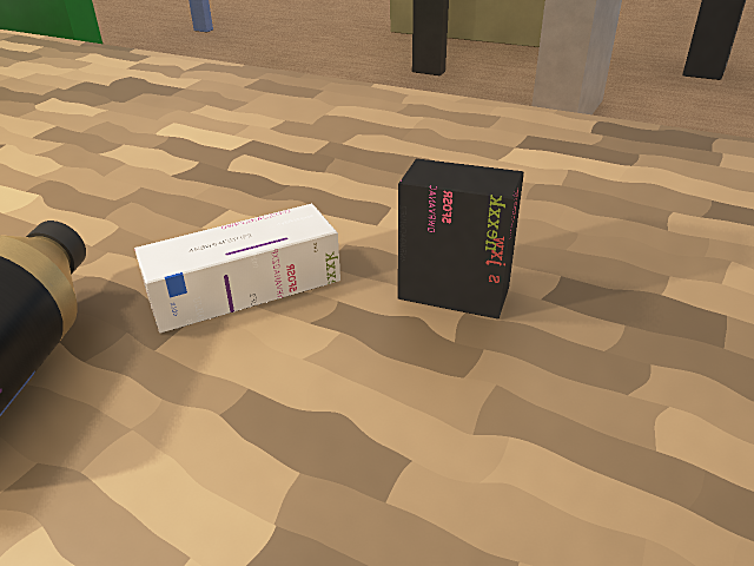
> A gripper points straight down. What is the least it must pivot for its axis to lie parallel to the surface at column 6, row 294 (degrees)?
43°
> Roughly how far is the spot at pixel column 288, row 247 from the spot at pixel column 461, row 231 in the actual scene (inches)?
3.6 in
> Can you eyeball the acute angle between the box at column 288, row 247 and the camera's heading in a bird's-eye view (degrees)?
64°
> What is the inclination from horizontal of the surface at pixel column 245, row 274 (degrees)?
90°
